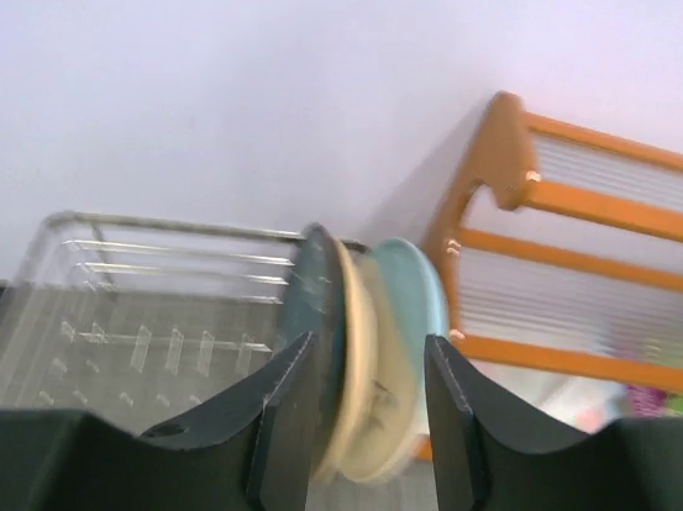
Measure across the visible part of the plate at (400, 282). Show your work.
True span ≈ 18.3 cm
Edge pixels: (387, 478), (408, 242)
Apparent span = √((408 - 387)² + (478 - 242)²) = 237 px
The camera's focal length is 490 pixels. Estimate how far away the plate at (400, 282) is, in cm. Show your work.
Depth = focal length · true span / apparent span = 490 · 18.3 / 237 = 37.8 cm
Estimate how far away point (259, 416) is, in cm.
8.4
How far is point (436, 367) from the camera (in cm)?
12.0
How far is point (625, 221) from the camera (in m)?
0.328
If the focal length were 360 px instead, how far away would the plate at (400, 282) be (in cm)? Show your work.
Depth = focal length · true span / apparent span = 360 · 18.3 / 237 = 27.8 cm
